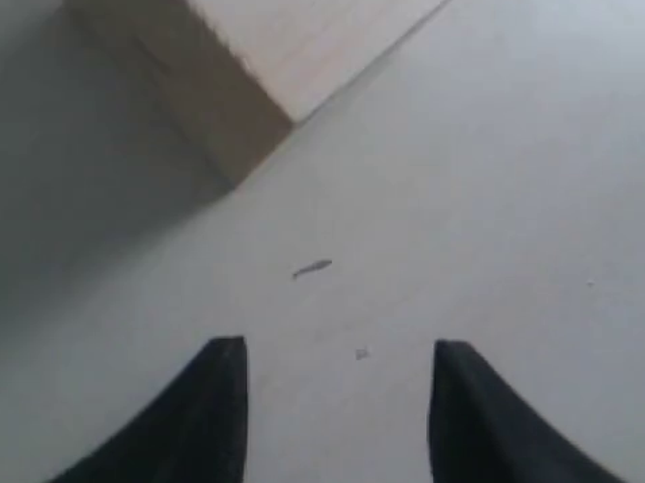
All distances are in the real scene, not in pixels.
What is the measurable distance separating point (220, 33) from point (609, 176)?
0.174m

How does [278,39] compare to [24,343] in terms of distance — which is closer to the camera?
[278,39]

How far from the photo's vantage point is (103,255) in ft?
0.641

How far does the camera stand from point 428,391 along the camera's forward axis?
21.9 cm

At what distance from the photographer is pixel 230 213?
0.680 feet

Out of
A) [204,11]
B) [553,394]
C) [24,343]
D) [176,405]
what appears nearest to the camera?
[176,405]

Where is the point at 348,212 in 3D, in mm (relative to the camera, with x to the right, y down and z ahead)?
(9, -10, 218)

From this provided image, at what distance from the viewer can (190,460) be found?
0.268 feet

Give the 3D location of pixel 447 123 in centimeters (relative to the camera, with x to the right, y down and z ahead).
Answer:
(4.4, -4.2, 23.2)

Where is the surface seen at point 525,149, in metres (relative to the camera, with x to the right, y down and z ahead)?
(0.074, -0.034, 0.240)

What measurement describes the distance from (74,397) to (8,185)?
0.062 metres

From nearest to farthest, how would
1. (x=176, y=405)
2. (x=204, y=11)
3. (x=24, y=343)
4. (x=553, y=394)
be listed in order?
(x=176, y=405)
(x=204, y=11)
(x=24, y=343)
(x=553, y=394)

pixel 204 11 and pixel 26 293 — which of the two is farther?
pixel 26 293

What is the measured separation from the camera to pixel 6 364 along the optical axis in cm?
18.5

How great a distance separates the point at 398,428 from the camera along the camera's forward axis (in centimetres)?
21.5

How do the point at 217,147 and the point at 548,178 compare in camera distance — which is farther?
the point at 548,178

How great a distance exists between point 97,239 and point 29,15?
7.0 centimetres

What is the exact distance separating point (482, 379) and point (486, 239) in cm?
13.6

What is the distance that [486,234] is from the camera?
0.760ft

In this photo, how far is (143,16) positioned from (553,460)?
13.3cm

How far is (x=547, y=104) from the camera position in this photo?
0.245m

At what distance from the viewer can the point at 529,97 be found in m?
0.244

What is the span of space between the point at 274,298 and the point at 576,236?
115mm
